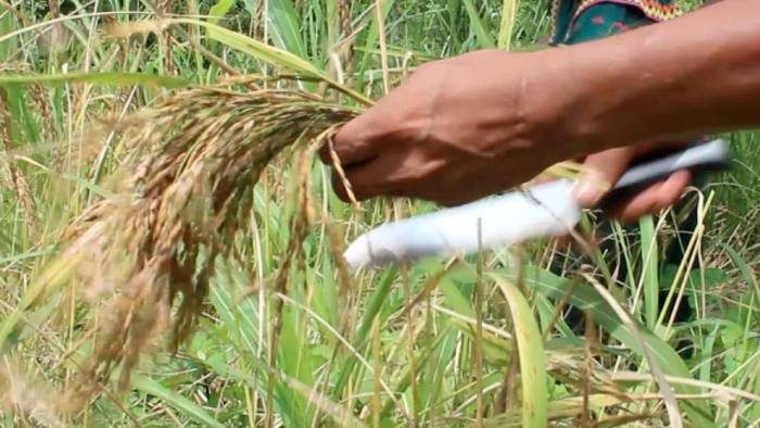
- the tool handle near (x=669, y=166) distance from lens: 40 inches
- camera depth of the bundle of rice stalks near (x=181, y=209): 36 inches
- distance from the tool handle near (x=669, y=166) to the bundle of rice stalks near (x=181, y=209): 10 inches
